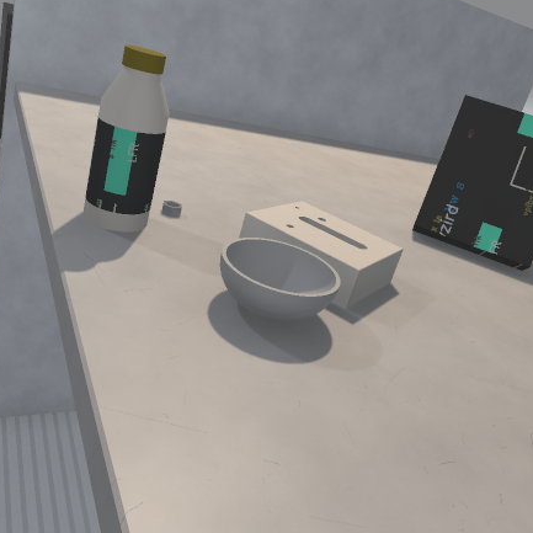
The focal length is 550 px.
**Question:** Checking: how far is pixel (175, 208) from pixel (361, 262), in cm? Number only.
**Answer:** 17.4

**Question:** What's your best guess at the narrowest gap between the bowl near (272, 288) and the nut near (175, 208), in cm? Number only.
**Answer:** 11.1

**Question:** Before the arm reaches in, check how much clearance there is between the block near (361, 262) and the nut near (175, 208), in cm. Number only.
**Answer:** 6.7

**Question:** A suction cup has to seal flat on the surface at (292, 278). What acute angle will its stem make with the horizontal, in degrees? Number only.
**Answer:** 40

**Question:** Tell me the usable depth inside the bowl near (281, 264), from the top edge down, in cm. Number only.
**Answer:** 3.1

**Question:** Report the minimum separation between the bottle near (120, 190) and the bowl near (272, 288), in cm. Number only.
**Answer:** 9.0

